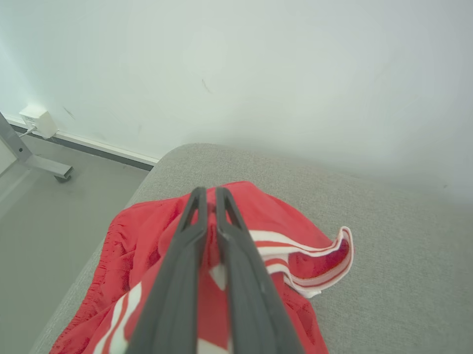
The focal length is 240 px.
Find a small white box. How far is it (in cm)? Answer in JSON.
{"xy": [39, 120], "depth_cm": 74.4}
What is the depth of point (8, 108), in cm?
76.5
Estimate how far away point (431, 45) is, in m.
0.34
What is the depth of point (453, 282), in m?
0.27
